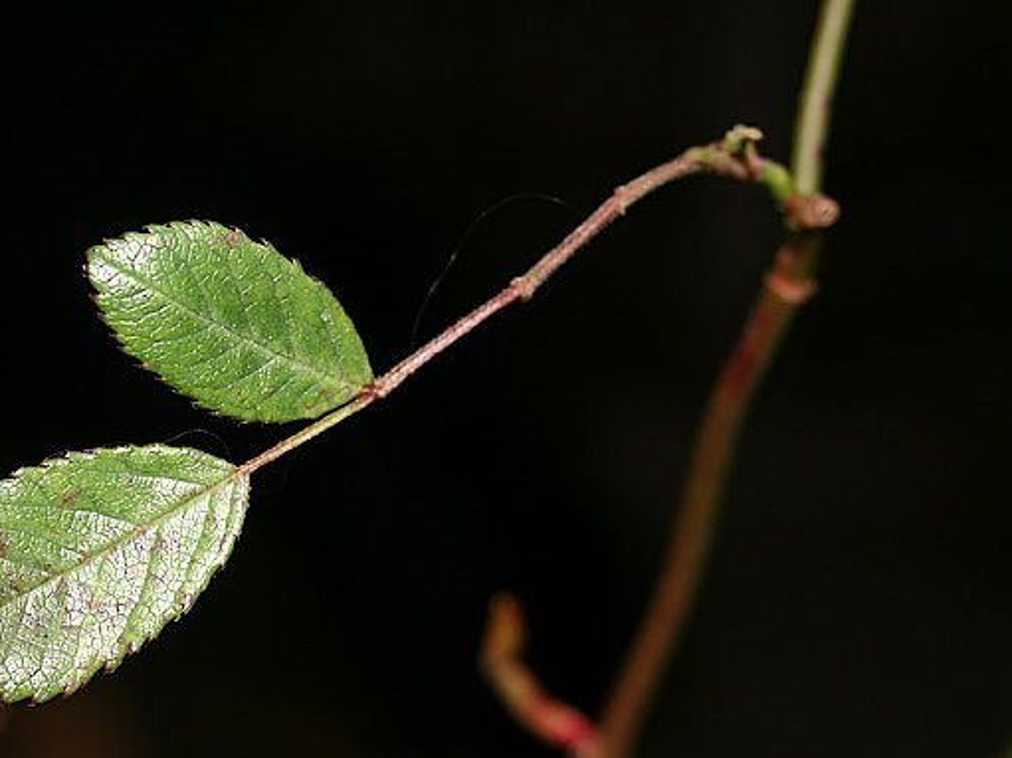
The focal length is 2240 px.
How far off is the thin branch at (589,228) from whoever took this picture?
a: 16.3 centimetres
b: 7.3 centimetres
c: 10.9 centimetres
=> a
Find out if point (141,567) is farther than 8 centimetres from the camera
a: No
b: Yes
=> b
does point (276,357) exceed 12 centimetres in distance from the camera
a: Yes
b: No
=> a
